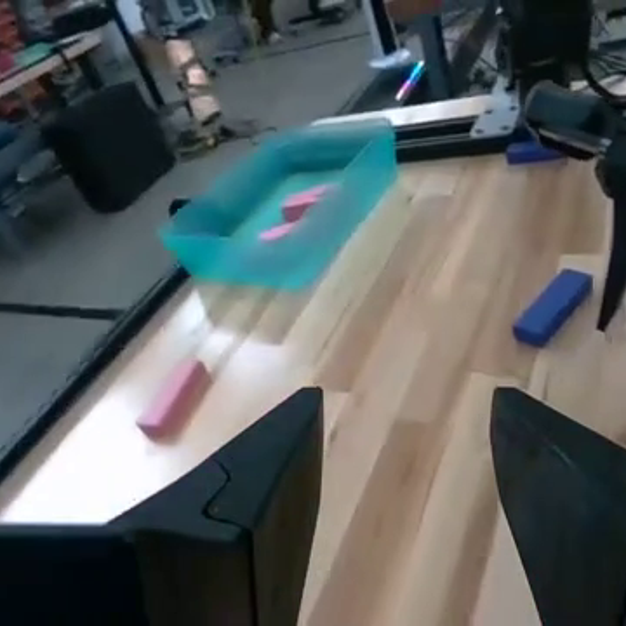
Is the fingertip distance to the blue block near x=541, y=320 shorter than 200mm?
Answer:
No
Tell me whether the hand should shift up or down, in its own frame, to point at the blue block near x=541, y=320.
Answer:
Down
